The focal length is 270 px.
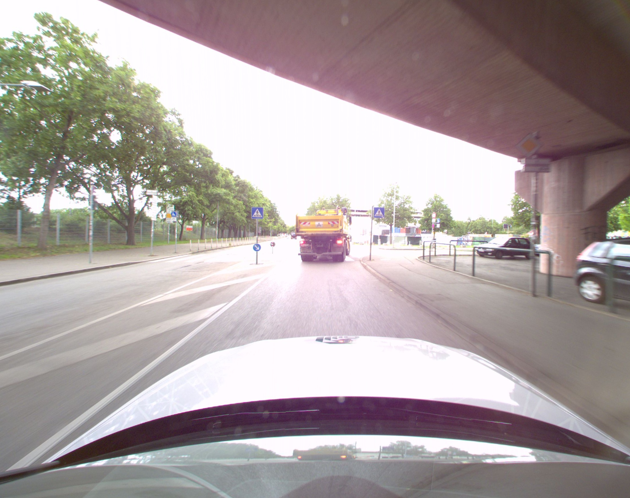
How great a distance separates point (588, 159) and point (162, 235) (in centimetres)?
3778

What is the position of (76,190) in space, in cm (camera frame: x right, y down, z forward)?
(-1791, -445, 2140)

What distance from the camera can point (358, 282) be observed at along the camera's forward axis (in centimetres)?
820

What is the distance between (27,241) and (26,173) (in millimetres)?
4188

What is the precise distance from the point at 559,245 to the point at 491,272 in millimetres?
2952

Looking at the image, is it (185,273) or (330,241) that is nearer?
(185,273)

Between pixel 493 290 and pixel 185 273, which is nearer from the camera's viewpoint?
pixel 493 290

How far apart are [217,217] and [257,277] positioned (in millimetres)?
44458

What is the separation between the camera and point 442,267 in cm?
1070

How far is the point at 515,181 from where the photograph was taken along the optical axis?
37.1 ft

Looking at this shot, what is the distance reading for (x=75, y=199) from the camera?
77.2ft

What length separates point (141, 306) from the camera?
5.93 metres

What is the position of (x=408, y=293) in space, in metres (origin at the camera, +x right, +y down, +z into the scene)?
(2.20, 1.02, 6.14)

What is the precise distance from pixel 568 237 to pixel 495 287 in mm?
5719

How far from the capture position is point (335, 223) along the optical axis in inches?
549

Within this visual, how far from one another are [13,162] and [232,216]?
32.4 meters

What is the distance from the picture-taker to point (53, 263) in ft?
43.8

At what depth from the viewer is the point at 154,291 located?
7.41 metres

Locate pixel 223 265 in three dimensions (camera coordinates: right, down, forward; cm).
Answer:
(-434, 77, 1338)

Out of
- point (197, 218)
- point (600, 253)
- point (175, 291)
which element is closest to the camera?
point (600, 253)

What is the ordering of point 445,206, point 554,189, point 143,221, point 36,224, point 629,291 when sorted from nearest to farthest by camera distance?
point 629,291, point 554,189, point 36,224, point 143,221, point 445,206

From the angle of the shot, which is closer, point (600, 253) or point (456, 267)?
point (600, 253)

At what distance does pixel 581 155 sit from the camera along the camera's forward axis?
9.02 m
